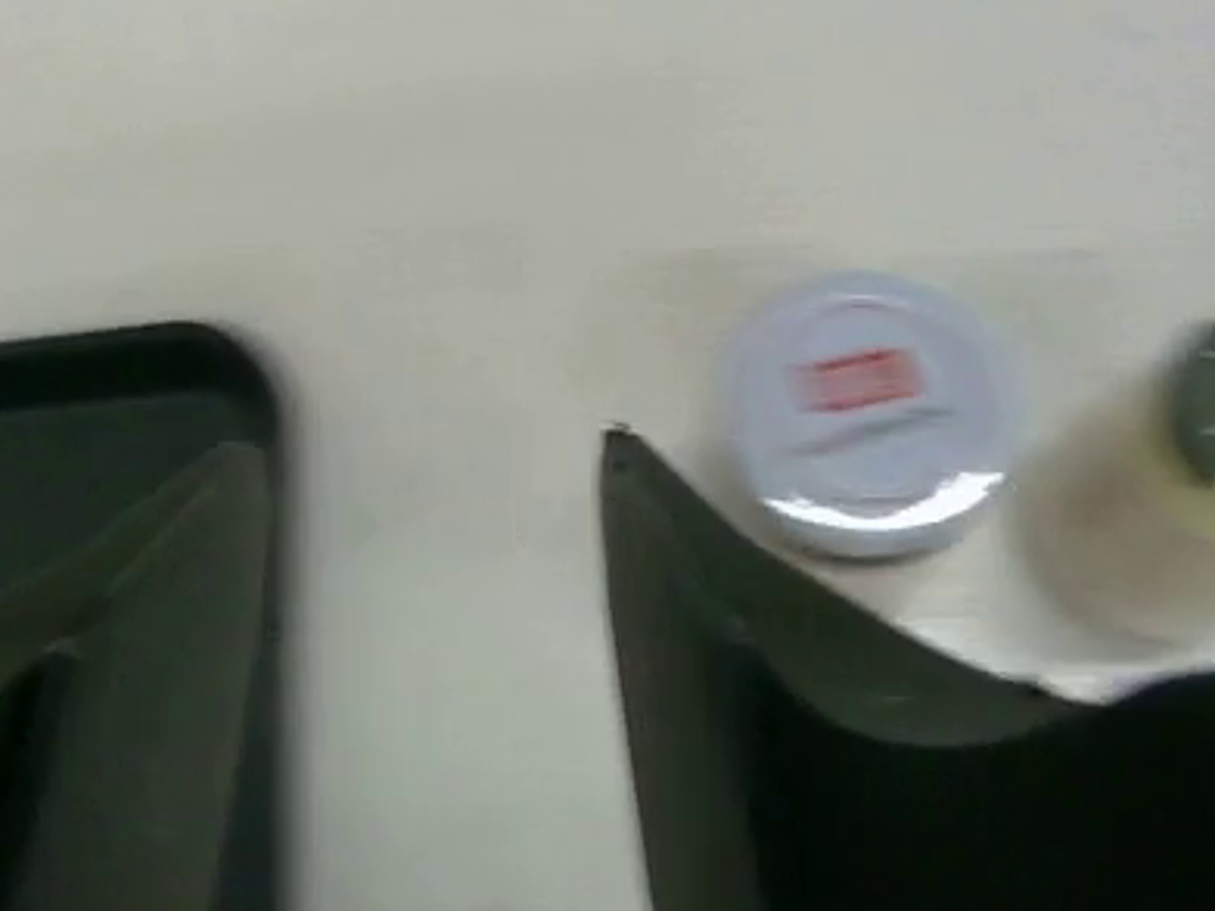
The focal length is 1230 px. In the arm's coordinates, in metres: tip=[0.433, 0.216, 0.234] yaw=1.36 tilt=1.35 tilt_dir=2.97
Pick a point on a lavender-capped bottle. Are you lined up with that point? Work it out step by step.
Lavender-capped bottle: at (862, 415)
Where the gripper would land if it went straight down: (611, 720)
Offset right in the image ≈ 0.065 m
Offset up in the image ≈ 0.044 m
Image right, in the arm's axes = (cos(yaw), sin(yaw)) = (cos(1.36), sin(1.36)) = (0.209, 0.978)
Image up, in the arm's axes = (-sin(yaw), cos(yaw)) = (-0.978, 0.209)
Move = offset right × image right + offset up × image up = 0.065 × (0.209, 0.978) + 0.044 × (-0.978, 0.209) = (-0.029, 0.073) m
New position = tip + move = (0.433, 0.216) + (-0.029, 0.073) = (0.404, 0.289) m
Length of the move = √((-0.029)² + 0.073²) = 0.079 m
Lined up (within 0.02 m)? 0.079 ≥ 0.02, so no
